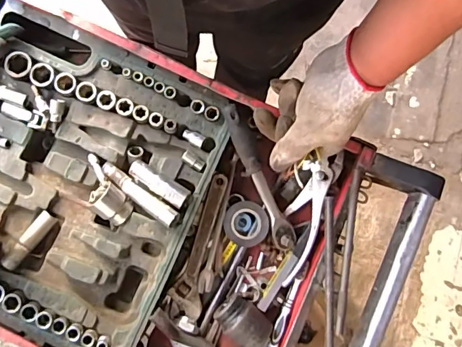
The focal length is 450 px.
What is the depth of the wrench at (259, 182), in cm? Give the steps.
Edge pixels: (228, 103), (288, 249)
Physical size parallel to the image plane ≈ 20.1 cm
Size in pixels = sqrt((288 - 228)^2 + (249 - 103)^2) = 158 px
Depth = focal length * physical size / size in pixels = 450 * 20.1 / 158 = 57.2 cm
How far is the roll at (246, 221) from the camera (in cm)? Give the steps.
Edge pixels: (246, 200), (246, 248)
Physical size parallel to the image plane ≈ 6.1 cm
Size in pixels = 248 - 200 = 48 px
Depth = focal length * physical size / size in pixels = 450 * 6.1 / 48 = 57.2 cm
